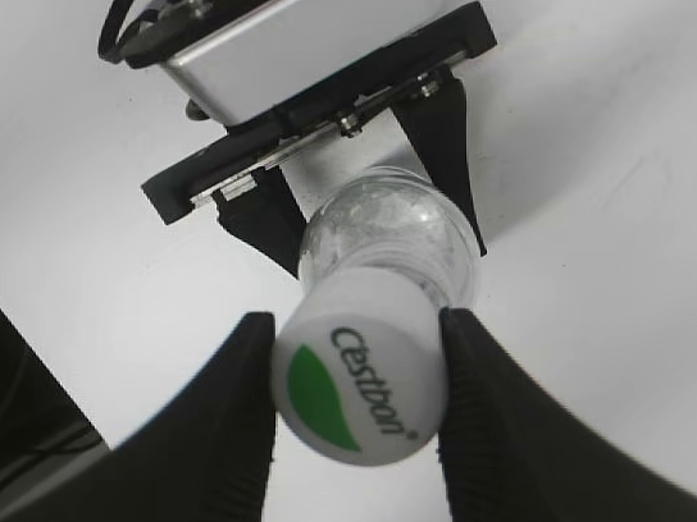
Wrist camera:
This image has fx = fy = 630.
the spot at (486, 338) camera depth ... 10.5 centimetres.
the spot at (260, 56) depth (from camera) ... 14.5 centimetres.
depth at the spot at (262, 329) ... 10.9 centimetres.
the spot at (560, 3) camera depth ... 27.3 centimetres.
camera-to-spot at (456, 481) distance ... 10.5 centimetres.
